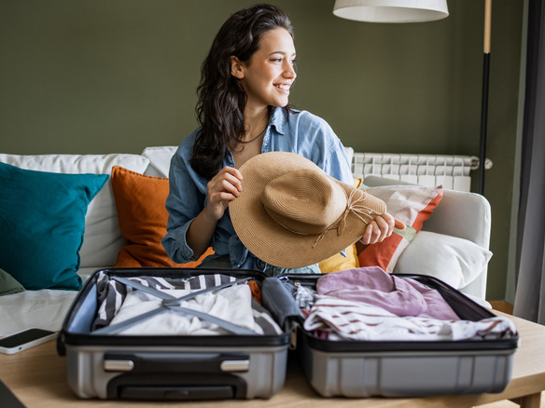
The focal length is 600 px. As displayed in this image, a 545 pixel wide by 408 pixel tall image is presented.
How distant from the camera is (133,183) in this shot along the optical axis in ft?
7.19

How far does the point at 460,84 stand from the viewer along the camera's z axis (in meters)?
3.21

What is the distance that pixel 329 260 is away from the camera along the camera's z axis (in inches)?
80.0

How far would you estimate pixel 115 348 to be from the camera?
2.29ft

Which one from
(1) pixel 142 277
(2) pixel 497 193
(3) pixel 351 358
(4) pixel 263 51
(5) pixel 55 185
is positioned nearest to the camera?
(3) pixel 351 358

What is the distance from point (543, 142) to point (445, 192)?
0.73m

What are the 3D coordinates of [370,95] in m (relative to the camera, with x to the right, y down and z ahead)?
(0.52, -0.57, 3.15)

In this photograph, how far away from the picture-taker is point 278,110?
149 cm

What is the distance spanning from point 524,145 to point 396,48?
2.71 ft

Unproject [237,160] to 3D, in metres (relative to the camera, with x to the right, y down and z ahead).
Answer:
(-0.09, -0.11, 1.49)

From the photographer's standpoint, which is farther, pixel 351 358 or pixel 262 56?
pixel 262 56

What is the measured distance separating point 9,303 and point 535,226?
7.12 ft

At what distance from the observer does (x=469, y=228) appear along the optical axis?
2095mm

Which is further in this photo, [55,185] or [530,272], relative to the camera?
[530,272]

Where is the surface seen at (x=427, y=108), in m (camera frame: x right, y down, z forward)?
(0.84, -0.52, 3.22)

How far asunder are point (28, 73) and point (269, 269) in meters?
1.87

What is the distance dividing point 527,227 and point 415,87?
3.16ft

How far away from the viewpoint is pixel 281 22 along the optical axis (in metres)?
1.46

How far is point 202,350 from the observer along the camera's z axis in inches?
27.6

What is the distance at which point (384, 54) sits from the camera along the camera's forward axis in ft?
10.3

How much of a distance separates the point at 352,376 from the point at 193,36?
8.07 feet

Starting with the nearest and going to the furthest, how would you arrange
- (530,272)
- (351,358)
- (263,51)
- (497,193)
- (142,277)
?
(351,358), (142,277), (263,51), (530,272), (497,193)

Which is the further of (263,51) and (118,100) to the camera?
(118,100)
